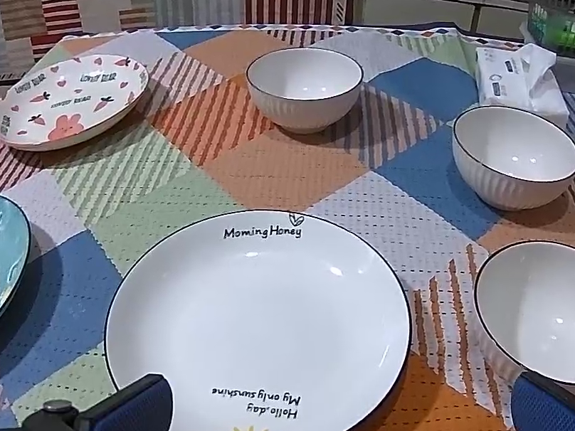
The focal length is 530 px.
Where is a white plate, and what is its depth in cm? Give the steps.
Position in the image: (273, 323)
Edge pixels: (106, 334), (409, 334)
Apparent size = 409 − 106 = 303 px
Physical size ≈ 20.2 cm
Depth = focal length × physical size / apparent size = 530 × 20.2 / 303 = 35.3 cm
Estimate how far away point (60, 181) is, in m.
0.48
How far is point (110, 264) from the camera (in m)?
0.41
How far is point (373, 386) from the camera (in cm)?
32.2
